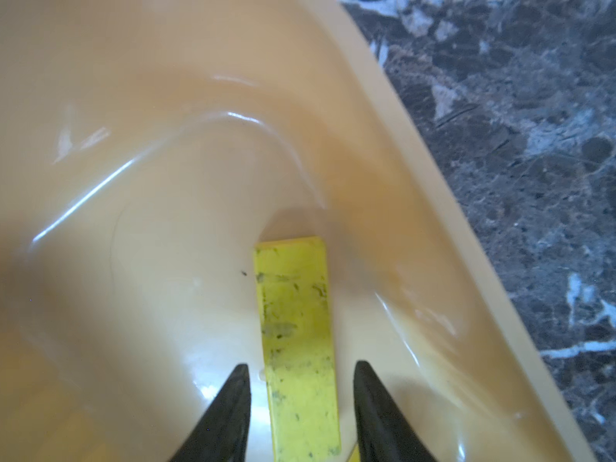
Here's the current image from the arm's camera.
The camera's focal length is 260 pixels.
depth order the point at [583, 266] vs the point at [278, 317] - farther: the point at [583, 266]
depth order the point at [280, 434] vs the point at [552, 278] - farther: the point at [552, 278]
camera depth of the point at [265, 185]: 4.5 inches
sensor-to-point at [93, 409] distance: 4.4 inches
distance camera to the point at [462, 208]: 5.2 inches
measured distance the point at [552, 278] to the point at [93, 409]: 9.0 inches
